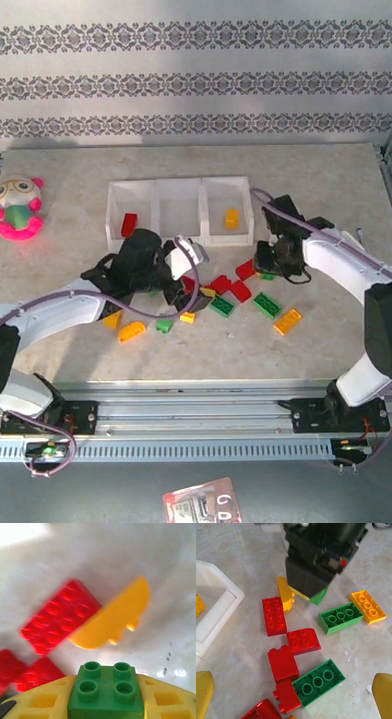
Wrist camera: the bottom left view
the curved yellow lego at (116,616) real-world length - 0.056 meters
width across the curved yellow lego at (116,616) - 0.019 meters
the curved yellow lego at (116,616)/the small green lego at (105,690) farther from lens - The curved yellow lego
